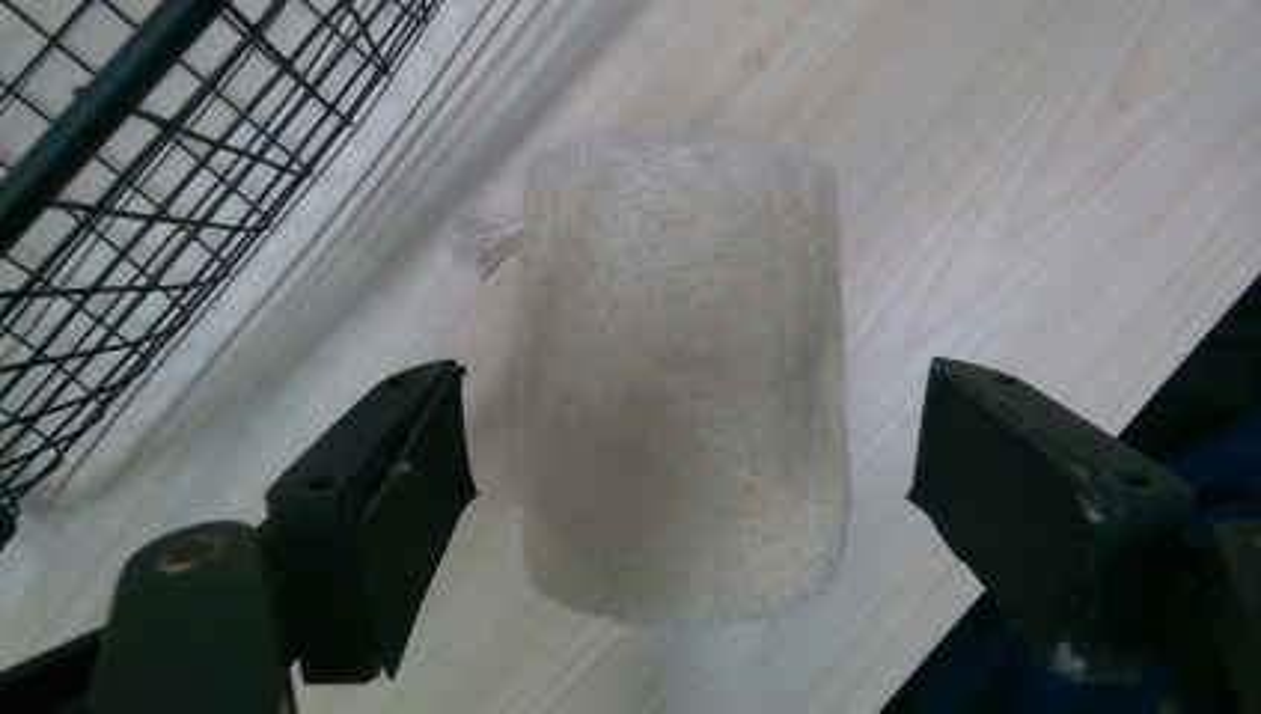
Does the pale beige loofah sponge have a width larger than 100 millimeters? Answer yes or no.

No

